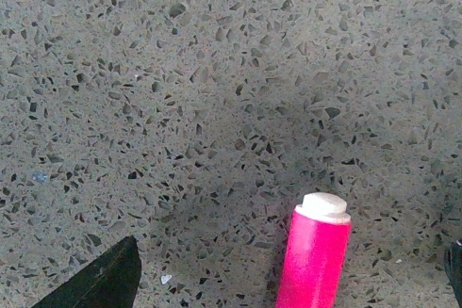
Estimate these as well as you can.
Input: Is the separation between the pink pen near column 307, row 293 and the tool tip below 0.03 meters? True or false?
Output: true
